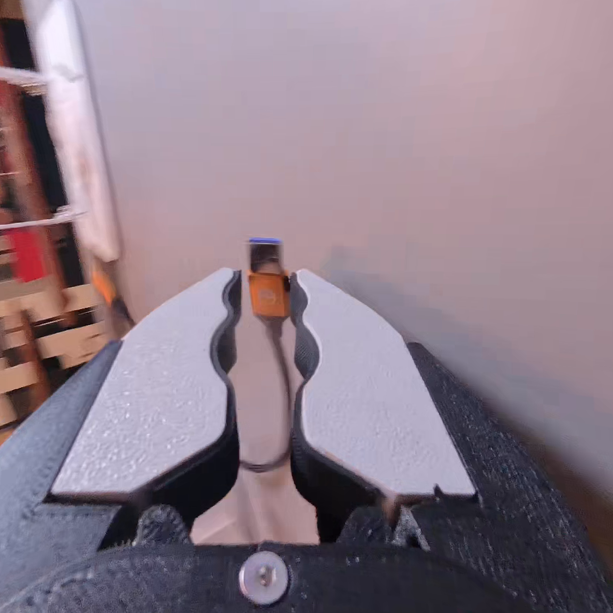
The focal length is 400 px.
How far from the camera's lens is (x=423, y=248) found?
0.378 ft

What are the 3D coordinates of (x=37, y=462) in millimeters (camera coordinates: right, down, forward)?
(-45, 26, 63)

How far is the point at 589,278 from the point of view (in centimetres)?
8.8

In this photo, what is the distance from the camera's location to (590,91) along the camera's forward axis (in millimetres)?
79

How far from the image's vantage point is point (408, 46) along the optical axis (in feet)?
0.34

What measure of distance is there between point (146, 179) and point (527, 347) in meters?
0.26

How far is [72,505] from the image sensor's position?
5.9 cm

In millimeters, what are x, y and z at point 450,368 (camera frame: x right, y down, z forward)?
(39, 17, 119)

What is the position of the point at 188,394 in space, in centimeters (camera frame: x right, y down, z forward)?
(-2.4, 1.8, 7.9)

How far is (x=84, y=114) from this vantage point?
33.1 centimetres

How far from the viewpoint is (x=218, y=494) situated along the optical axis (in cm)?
7.5

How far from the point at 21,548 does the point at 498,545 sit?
6.7 centimetres

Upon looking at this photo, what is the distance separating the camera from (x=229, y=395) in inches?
3.12

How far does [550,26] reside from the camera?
0.265 feet
